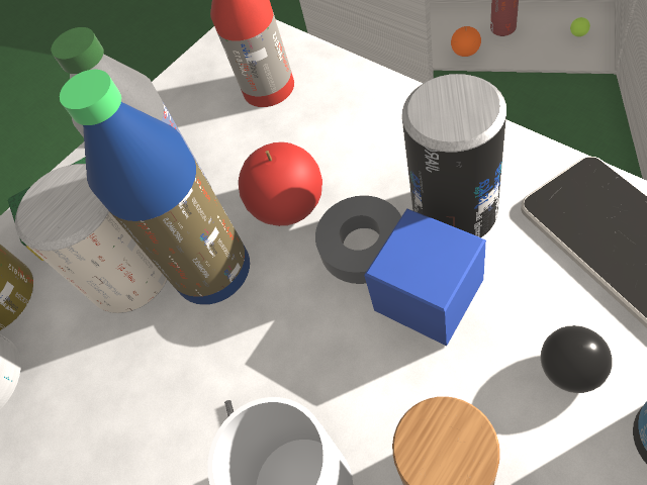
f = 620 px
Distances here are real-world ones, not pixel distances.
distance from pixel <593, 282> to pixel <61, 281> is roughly 17 inches
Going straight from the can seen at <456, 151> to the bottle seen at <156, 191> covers 7 inches.
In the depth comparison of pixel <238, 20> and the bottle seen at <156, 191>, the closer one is the bottle seen at <156, 191>.
